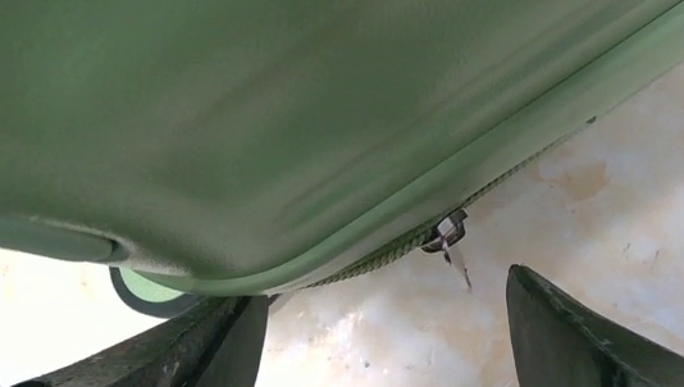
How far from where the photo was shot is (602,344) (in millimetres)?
88

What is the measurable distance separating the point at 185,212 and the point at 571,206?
0.174m

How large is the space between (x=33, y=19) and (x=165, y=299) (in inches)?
8.49

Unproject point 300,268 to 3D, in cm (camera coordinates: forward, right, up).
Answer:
(11.9, -0.8, -1.6)

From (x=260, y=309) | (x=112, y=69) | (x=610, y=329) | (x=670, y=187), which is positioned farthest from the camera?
(x=670, y=187)

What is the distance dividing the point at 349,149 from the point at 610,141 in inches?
6.52

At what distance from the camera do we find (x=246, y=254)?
0.114 metres

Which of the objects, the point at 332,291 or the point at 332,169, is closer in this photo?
the point at 332,169

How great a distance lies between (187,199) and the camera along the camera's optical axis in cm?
9.7

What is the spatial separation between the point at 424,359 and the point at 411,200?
0.444 ft

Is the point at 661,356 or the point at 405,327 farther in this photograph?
the point at 405,327

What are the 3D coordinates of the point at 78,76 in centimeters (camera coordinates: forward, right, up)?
(7.5, -3.3, 1.5)

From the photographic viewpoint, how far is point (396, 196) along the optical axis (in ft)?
0.373

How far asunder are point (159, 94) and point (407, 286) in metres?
0.174

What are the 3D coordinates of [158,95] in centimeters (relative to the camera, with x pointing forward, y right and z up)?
(8.1, -2.5, 1.4)

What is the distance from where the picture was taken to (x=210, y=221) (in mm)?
103

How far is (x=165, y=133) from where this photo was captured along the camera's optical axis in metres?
0.086

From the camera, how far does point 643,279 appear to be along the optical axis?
20.9cm

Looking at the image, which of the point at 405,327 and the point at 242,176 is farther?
the point at 405,327

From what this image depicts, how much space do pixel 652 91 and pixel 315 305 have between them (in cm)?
17.2

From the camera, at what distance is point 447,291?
0.231 metres

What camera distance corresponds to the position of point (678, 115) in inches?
8.52

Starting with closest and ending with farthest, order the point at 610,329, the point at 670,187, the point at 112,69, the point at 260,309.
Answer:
the point at 112,69 → the point at 610,329 → the point at 260,309 → the point at 670,187
